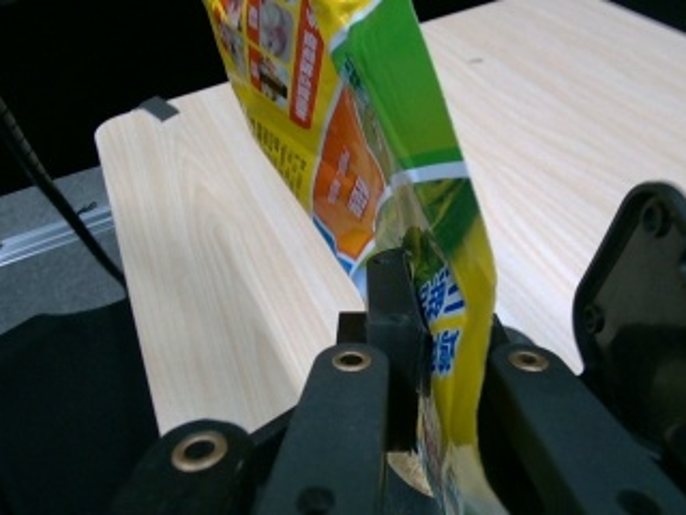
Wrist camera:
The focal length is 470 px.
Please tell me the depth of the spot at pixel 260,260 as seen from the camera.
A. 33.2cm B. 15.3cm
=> A. 33.2cm
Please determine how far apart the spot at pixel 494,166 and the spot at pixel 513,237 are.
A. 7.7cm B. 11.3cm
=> A. 7.7cm
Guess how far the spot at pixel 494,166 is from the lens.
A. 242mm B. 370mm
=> B. 370mm
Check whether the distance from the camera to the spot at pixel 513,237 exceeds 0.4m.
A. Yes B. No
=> B. No
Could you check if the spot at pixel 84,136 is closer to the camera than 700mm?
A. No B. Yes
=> A. No
